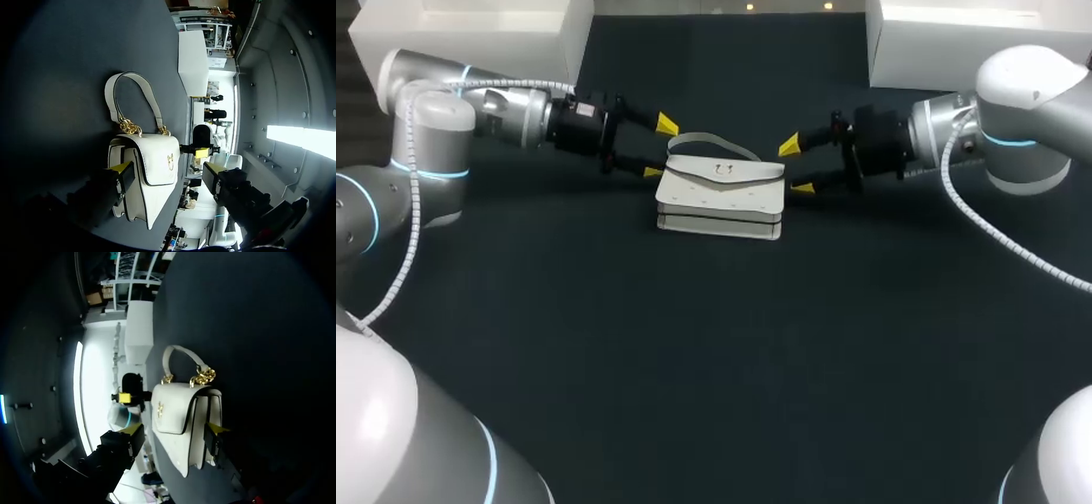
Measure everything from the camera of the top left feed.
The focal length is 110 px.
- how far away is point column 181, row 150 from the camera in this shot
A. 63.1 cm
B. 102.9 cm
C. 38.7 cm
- C
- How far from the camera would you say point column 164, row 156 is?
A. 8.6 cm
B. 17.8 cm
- B
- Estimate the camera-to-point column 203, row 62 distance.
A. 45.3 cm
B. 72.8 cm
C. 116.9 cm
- A
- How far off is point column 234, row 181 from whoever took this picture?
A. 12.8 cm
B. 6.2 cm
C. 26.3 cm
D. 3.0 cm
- B
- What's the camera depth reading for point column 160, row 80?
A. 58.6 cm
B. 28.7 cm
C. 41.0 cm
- B
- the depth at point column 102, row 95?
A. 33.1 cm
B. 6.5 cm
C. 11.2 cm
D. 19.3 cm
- C
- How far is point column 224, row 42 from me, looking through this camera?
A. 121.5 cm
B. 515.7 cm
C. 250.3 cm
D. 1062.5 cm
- C
